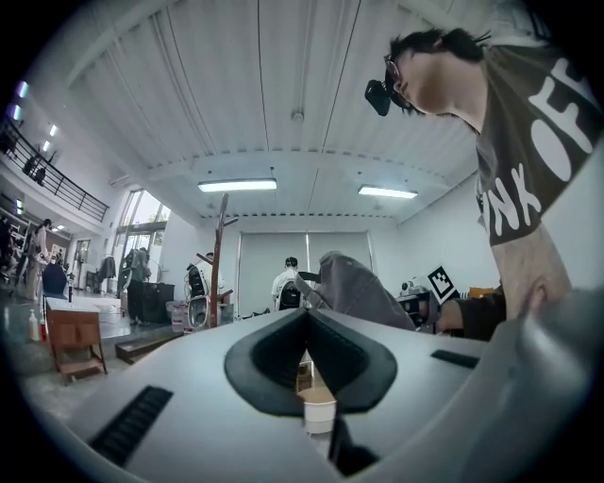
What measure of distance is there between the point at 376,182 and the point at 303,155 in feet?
4.93

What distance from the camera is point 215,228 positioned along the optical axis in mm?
3421

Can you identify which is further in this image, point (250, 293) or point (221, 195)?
point (250, 293)

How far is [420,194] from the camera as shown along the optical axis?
2.69 m

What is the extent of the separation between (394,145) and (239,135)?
2.10 metres

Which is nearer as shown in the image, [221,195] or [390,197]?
[221,195]

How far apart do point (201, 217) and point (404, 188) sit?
4965mm

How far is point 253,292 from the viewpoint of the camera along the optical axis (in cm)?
322.3

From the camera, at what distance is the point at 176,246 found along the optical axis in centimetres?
312.9

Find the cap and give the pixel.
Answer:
[355, 289]

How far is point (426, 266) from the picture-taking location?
3001 mm

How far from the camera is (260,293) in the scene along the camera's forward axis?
10.625ft

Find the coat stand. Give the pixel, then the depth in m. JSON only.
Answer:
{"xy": [218, 254], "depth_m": 0.670}

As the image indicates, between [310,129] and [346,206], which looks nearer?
[310,129]

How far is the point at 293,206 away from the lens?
10.561 ft

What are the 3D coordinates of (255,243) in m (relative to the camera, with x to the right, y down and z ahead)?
(-1.247, 0.087, 3.562)

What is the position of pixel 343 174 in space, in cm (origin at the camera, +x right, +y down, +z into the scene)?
(68.8, -112.1, 226.0)

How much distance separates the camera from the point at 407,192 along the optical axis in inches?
81.72

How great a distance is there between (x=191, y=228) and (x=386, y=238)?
220.33 inches
